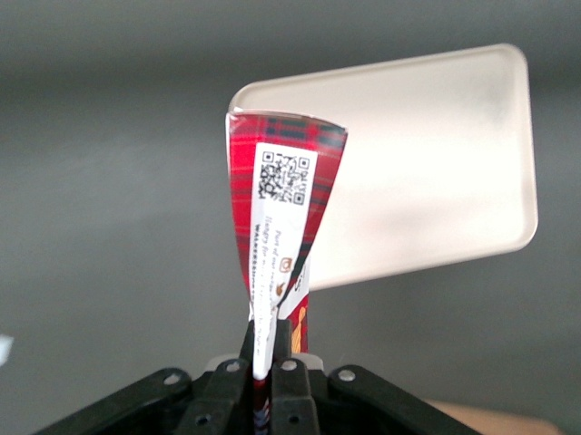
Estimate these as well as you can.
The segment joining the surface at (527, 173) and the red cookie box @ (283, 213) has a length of 48.0 centimetres.
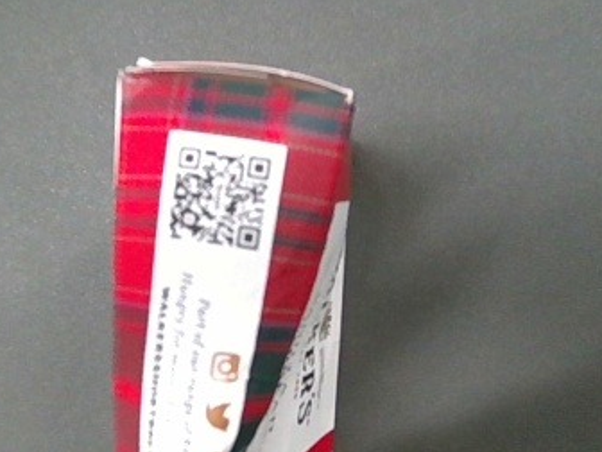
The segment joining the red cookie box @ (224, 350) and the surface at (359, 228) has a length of 11.1 centimetres.
